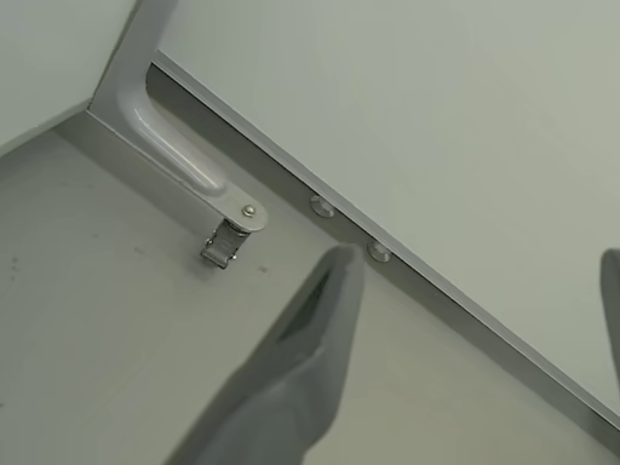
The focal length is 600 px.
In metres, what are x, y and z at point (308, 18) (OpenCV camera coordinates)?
(0.000, -0.215, 0.614)

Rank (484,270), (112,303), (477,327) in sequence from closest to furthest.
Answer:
1. (112,303)
2. (484,270)
3. (477,327)

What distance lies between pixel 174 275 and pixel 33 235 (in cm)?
12.4

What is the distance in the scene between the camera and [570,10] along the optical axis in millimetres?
511

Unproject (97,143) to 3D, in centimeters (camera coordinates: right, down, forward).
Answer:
(-20.5, -8.9, 65.8)

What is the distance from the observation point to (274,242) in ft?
2.396

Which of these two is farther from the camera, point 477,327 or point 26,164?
point 477,327

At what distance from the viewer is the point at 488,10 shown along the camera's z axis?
54.1cm

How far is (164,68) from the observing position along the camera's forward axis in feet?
2.340

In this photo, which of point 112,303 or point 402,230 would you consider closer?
point 112,303

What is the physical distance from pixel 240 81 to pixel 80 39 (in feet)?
0.705

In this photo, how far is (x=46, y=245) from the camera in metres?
0.586

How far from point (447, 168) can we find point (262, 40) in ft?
0.777

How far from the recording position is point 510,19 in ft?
1.766

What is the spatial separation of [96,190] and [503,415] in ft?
1.797

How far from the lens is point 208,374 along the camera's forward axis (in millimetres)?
590

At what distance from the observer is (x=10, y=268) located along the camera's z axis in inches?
21.96

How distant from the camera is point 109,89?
58.4cm

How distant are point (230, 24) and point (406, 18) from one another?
186 millimetres

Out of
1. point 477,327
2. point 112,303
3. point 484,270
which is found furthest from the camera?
point 477,327

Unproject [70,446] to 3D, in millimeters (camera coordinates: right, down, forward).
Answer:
(-176, 162, 500)

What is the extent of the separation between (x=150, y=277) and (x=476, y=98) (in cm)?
36.6

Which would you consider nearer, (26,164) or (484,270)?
(26,164)
